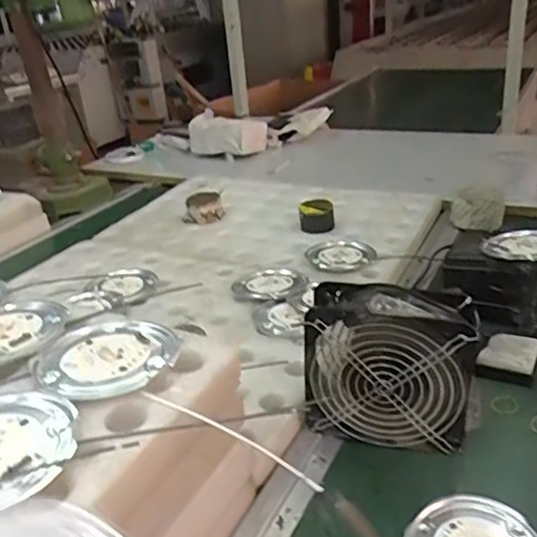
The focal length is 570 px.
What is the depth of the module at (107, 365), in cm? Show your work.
Edge pixels: (33, 374), (181, 342)
Actual size ≈ 11.3 cm
Size in the image = √((181 − 33)² + (374 − 342)²) = 151 px
Depth = focal length × actual size ÷ size in the image = 570 × 11.3 ÷ 151 = 42.7 cm
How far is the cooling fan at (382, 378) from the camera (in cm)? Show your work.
Edge pixels: (303, 347), (481, 347)
Actual size ≈ 16.7 cm
Size in the image = 481 − 303 = 178 px
Depth = focal length × actual size ÷ size in the image = 570 × 16.7 ÷ 178 = 53.5 cm
